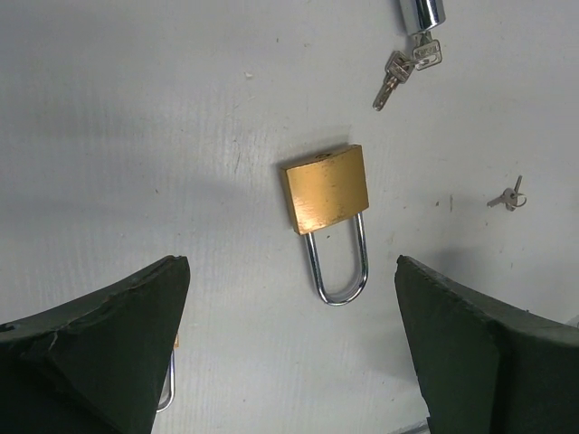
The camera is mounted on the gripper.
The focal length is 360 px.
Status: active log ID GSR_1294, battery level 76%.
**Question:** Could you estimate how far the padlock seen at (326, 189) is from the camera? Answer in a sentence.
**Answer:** I'd estimate 23 centimetres.

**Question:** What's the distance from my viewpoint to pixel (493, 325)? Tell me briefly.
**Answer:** Roughly 8 centimetres from the viewpoint.

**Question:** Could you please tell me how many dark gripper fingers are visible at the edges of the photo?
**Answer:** Two gripper fingers

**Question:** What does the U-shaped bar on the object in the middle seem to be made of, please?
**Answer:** It seems to be made of shiny metal.

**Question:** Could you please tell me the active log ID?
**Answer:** The active log ID is GSR_1294.

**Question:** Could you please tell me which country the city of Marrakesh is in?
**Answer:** Morocco

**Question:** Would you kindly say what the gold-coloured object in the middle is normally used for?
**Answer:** Locking things securely

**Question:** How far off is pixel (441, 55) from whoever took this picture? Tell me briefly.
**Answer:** Approximately 26 centimetres.

